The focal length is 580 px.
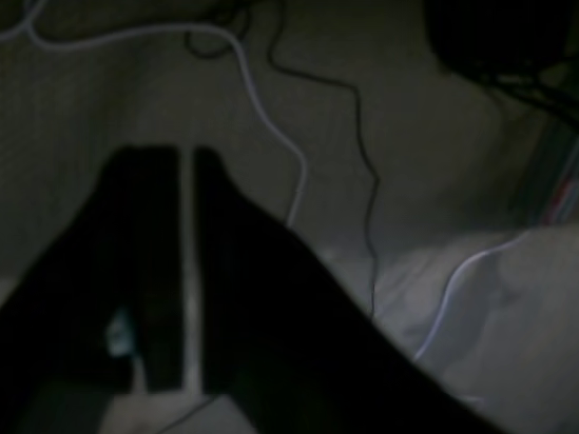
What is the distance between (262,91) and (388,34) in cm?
15.6

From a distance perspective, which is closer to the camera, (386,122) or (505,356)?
(386,122)

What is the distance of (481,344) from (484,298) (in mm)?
113

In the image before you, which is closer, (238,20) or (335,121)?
(238,20)

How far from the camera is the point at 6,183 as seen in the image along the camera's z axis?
549 millimetres

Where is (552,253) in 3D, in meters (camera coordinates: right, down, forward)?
(0.422, 0.062, 1.044)

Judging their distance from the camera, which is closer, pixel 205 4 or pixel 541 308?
pixel 205 4

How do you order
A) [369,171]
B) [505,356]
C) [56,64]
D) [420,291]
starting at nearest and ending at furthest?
1. [56,64]
2. [369,171]
3. [420,291]
4. [505,356]

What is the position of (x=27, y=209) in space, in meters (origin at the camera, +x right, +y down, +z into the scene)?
(-0.277, -0.009, 0.576)

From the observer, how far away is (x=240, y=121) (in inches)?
25.04

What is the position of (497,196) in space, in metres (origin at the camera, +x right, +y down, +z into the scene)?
(0.293, -0.029, 0.909)

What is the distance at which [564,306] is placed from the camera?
1.146 m

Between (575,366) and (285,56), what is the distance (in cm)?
100.2

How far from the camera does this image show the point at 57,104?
1.738 ft

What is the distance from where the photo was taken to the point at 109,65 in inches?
21.02

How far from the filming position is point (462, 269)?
953mm

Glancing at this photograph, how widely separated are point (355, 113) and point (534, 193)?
0.381 m

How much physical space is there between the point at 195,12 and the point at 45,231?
282mm

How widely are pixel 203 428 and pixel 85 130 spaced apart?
18.38 inches

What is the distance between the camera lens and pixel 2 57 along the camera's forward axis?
0.479 m

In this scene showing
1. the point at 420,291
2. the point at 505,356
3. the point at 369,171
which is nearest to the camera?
the point at 369,171

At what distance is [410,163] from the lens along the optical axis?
0.789m

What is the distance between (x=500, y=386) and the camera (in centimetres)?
118.3
